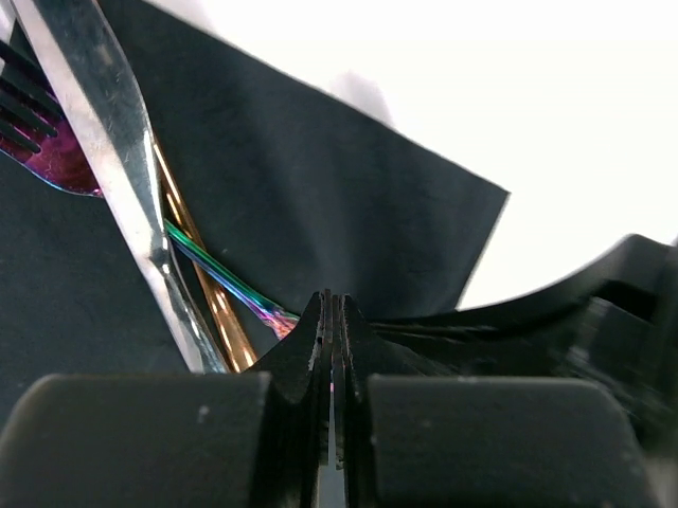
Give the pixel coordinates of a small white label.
not in the image
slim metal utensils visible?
yes
